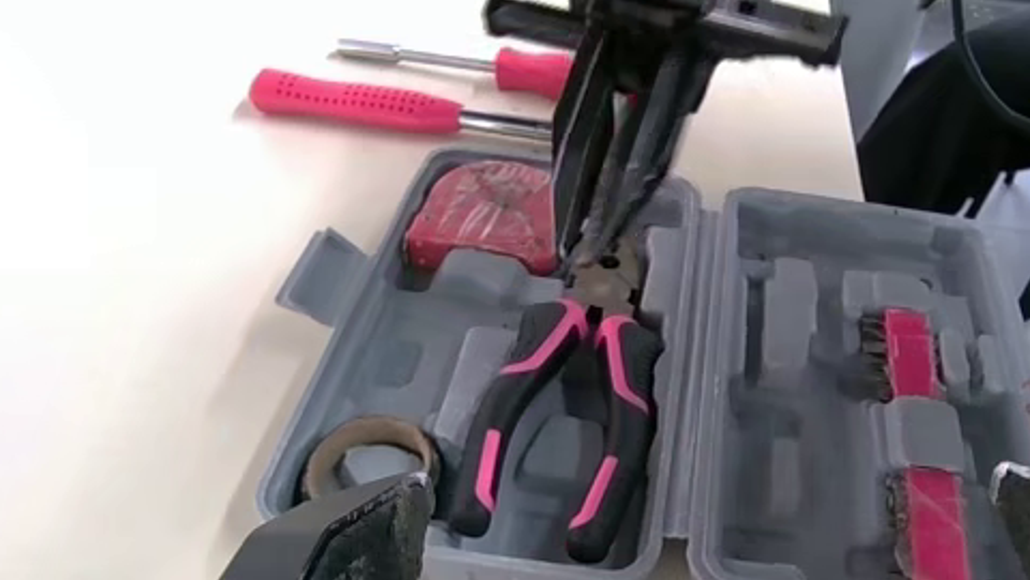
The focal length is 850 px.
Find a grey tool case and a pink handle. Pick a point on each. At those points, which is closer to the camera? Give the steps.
Grey tool case: pixel (773, 460), depth: about 27.3 cm
Pink handle: pixel (277, 91), depth: about 40.0 cm
Depths: 27.3 < 40.0
Closer: grey tool case
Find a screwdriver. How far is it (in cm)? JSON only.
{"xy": [520, 74], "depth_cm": 42.6}
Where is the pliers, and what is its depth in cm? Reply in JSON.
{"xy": [591, 321], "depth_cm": 30.5}
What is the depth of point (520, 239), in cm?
32.5
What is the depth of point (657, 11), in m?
0.232
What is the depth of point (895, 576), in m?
0.250
